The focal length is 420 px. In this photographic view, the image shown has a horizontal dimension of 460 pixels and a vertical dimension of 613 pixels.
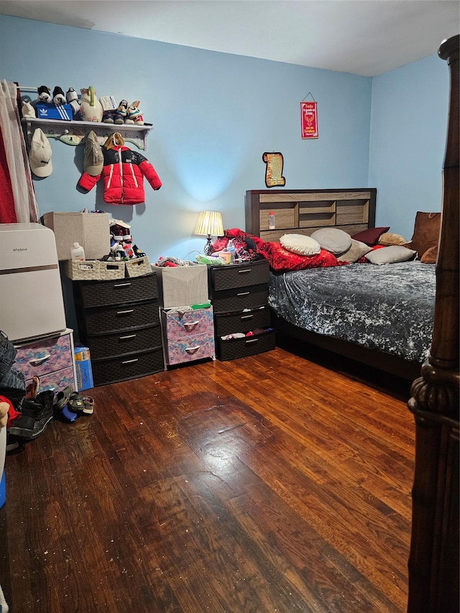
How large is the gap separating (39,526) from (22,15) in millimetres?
3153

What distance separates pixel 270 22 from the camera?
310 centimetres

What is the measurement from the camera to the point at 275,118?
4047 millimetres

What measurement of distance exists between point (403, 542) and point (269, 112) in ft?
12.0

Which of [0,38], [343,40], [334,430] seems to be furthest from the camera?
[343,40]

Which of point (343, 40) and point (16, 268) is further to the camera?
point (343, 40)

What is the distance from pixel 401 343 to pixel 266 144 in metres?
2.45

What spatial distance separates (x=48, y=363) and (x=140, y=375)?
0.70 meters

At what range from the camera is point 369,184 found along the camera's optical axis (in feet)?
15.8

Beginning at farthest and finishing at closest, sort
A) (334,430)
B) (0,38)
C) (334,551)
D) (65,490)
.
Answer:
(0,38)
(334,430)
(65,490)
(334,551)

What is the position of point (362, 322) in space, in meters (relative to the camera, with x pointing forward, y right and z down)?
(2.76, 0.87, 0.10)

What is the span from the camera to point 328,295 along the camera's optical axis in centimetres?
306

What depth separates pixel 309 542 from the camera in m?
1.55

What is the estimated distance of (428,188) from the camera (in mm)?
4188

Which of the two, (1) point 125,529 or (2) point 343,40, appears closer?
(1) point 125,529

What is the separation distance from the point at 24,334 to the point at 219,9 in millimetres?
2502

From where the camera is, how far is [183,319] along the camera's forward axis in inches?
129

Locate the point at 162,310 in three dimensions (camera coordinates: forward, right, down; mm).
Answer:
(3275, -523, 28)

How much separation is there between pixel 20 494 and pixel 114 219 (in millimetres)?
2162

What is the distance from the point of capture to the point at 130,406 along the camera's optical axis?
2.70 m

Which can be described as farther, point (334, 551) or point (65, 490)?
point (65, 490)

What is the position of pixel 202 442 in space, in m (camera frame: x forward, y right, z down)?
(2.25, -0.15, 0.73)

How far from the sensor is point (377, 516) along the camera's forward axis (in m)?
1.67
